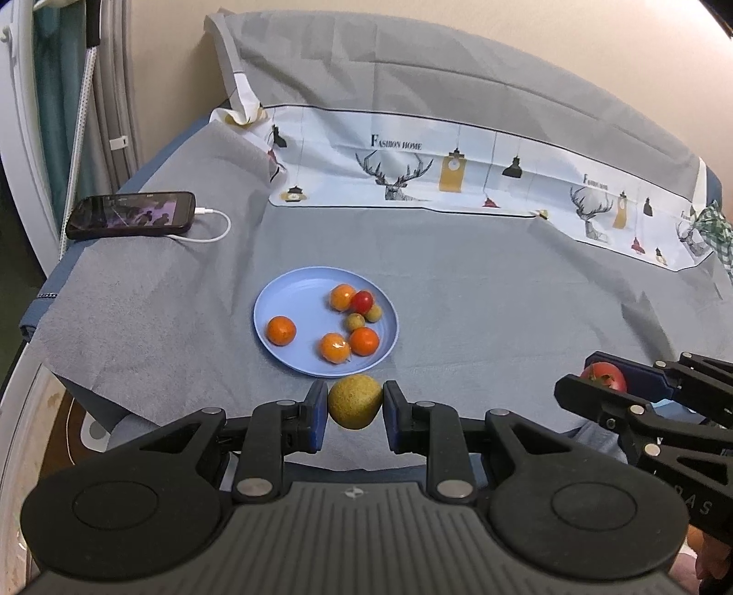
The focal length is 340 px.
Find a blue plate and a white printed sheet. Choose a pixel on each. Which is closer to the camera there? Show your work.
Blue plate: pixel (293, 293), depth ≈ 49.5 cm
White printed sheet: pixel (458, 179), depth ≈ 79.7 cm
Comparison: 49.5 < 79.7
Closer: blue plate
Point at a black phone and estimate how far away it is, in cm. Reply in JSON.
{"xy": [131, 215], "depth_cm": 31.5}
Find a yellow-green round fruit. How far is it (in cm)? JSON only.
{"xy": [355, 401], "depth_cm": 13.0}
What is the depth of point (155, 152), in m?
0.883
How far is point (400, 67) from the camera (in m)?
0.627
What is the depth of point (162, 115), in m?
0.799
